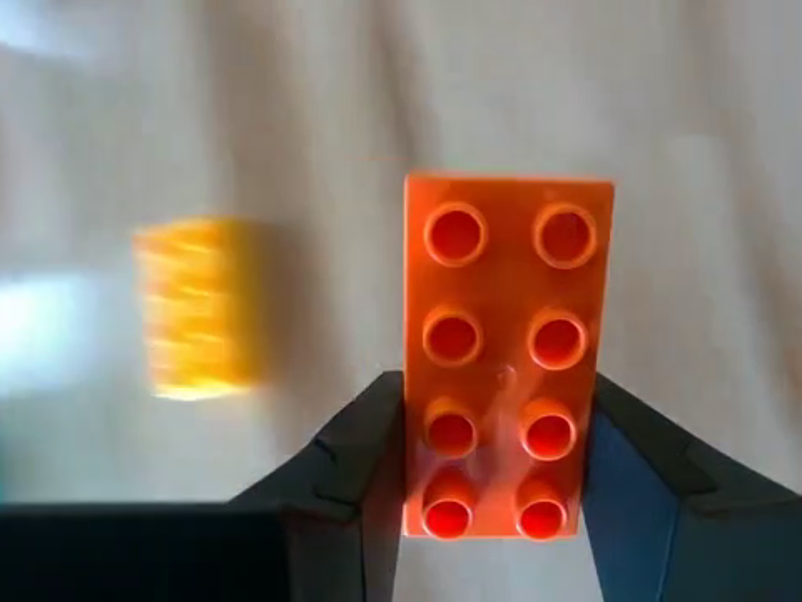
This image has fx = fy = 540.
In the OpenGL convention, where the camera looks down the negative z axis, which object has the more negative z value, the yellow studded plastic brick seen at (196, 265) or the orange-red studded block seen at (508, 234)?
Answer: the yellow studded plastic brick
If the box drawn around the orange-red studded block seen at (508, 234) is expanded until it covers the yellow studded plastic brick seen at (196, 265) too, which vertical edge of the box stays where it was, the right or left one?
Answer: right
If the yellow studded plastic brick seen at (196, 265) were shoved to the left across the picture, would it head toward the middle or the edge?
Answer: the edge
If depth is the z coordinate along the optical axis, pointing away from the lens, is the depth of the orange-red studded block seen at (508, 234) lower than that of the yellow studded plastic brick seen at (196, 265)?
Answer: yes
